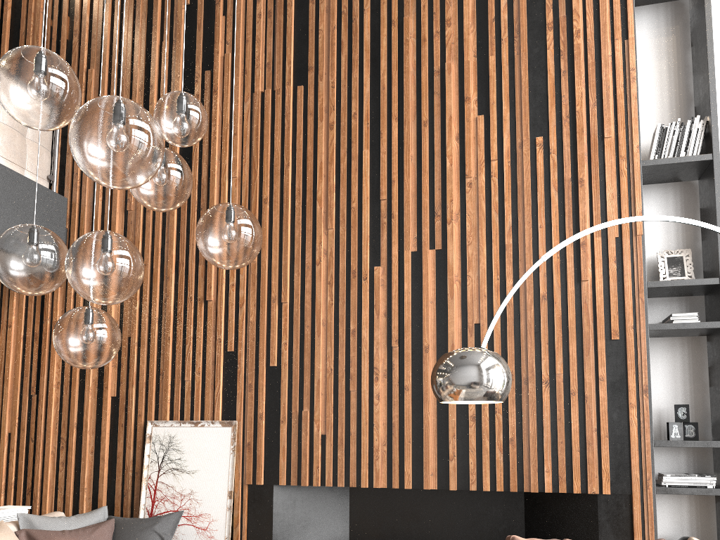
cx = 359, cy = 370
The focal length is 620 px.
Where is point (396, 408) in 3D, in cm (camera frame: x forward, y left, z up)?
(414, -24, -26)

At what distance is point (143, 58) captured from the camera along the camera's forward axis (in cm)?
494

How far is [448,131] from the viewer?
4218 mm

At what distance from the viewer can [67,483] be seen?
4.71 meters

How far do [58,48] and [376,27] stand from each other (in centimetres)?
277

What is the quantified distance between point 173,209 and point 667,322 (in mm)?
3229

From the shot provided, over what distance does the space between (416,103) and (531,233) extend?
4.15 ft

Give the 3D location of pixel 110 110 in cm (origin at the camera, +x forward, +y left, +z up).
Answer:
(154, 62, 65)

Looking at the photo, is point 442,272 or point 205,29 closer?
point 442,272

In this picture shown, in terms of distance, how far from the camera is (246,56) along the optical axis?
15.4ft

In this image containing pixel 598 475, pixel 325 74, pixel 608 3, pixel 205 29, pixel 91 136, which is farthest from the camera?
pixel 205 29

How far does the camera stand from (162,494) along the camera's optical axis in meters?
4.44

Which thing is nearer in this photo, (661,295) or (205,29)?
(661,295)

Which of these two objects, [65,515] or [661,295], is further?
[65,515]

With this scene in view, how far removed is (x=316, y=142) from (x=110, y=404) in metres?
2.51

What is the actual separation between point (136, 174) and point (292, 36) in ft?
11.9

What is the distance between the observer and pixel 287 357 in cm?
437

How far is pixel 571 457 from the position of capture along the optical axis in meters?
3.85

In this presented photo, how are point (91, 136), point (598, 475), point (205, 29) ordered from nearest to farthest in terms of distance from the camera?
point (91, 136), point (598, 475), point (205, 29)

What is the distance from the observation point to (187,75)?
191 inches

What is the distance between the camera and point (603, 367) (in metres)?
3.83

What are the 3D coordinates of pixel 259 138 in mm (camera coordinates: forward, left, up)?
(4603, 755, 1736)

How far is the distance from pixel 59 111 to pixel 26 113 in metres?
0.08
